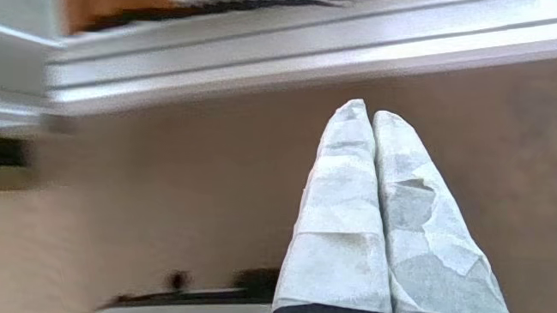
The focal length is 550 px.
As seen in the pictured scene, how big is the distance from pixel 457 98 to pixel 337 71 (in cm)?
16.7

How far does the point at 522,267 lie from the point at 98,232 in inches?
26.33

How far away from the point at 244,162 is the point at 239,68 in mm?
151

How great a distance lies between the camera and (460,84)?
74.1cm

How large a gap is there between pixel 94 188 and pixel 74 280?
0.16 meters

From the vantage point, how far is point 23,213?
3.313ft

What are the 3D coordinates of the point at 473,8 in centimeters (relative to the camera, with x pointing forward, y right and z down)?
(66.8, 24.2, -18.4)

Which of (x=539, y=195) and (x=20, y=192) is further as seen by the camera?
(x=20, y=192)

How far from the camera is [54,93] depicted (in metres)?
0.91

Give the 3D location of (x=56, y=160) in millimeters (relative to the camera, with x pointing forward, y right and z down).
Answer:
(990, -384, 7)

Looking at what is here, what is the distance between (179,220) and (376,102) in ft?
1.19

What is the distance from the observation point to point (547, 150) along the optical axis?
2.276ft

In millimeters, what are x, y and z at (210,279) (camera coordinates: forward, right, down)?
(872, -104, 190)

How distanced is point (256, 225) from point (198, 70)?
246mm

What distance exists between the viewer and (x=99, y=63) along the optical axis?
2.900 ft

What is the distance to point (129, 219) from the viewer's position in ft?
3.06

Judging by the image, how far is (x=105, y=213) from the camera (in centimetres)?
94.9

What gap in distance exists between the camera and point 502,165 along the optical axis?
715 millimetres

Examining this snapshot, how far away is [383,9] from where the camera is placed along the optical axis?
2.330 ft
